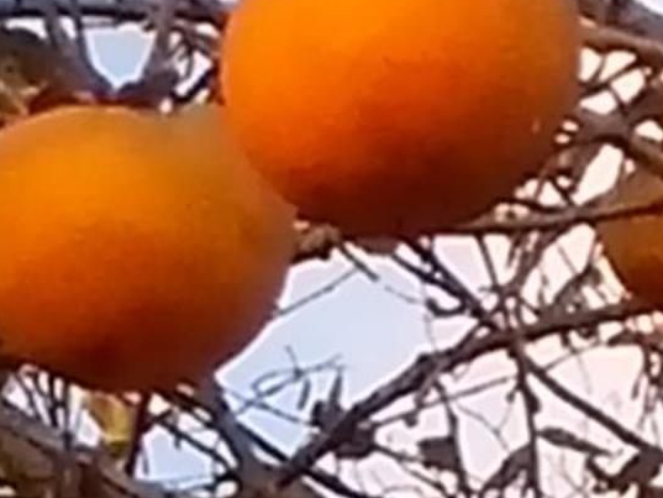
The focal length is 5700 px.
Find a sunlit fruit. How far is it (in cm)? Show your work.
Position in the image: (401, 71)
Endpoints: (226, 115), (577, 24)
Size in pixels = √((577 - 226)² + (115 - 24)²) = 363 px
True size ≈ 7.3 cm
Distance from the camera = focal length · true size / size in pixels = 5700 · 7.3 / 363 = 114.6 cm
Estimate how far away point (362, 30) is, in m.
1.139
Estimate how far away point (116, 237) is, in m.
1.156
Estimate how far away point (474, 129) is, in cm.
114.2
